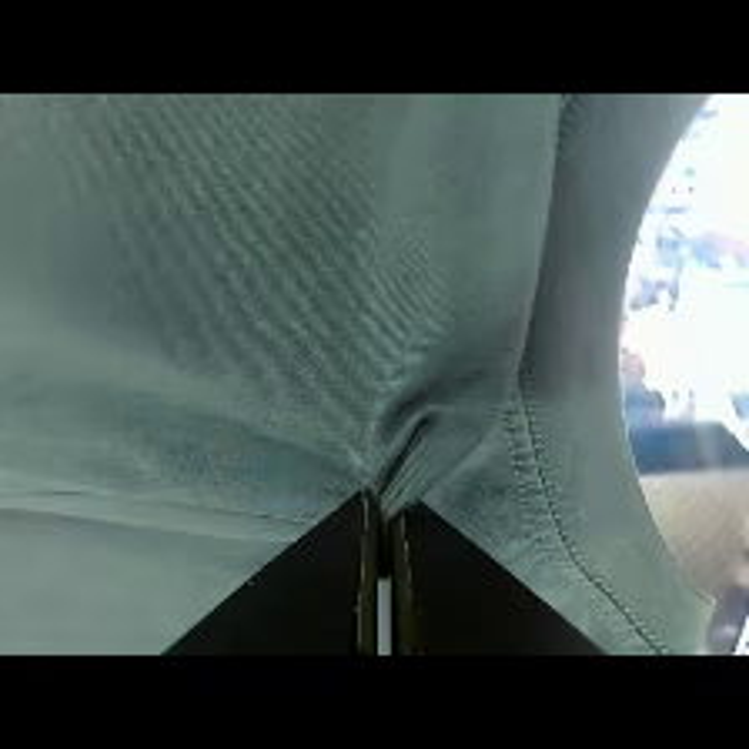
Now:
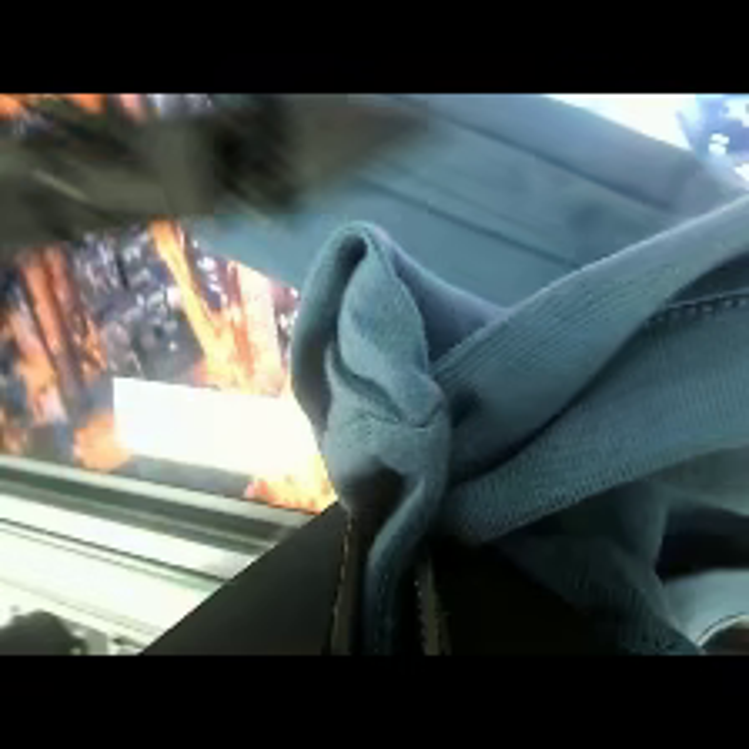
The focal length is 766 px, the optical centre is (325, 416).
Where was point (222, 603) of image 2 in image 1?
on the gripper
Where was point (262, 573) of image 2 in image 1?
on the gripper
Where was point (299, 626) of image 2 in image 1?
on the gripper
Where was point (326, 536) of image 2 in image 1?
on the gripper
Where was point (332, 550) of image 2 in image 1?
on the gripper
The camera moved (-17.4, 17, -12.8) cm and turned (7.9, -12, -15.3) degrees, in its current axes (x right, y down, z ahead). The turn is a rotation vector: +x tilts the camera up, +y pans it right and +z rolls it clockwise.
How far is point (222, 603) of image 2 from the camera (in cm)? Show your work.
Match in image 1: it moves with the camera, so can't triangulate
Depth: about 11.7 cm
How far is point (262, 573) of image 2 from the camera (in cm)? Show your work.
Match in image 1: it moves with the camera, so can't triangulate
Depth: about 12.9 cm
